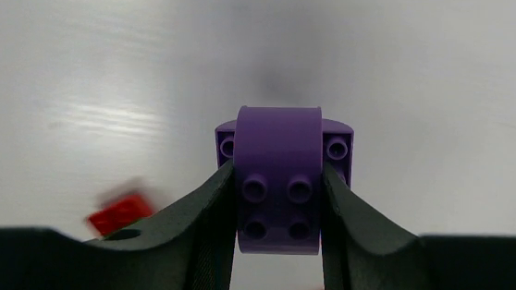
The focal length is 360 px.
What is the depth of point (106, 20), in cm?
21.2
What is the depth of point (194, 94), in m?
0.241
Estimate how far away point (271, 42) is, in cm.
24.5
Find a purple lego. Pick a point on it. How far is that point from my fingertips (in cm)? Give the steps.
Where the fingertips would meet: pixel (280, 166), depth ≈ 14.9 cm
Purple lego: pixel (278, 148), depth ≈ 12.5 cm
Forward = object depth − fingertip depth = 12.5 − 14.9 = -2.4 cm
Right of the fingertips ≈ 0.0 cm
Down from the fingertips ≈ -0.9 cm
Total distance = √(forward² + right² + down²) = √((-2.4)² + 0.0² + (-0.9)²) = 2.6 cm
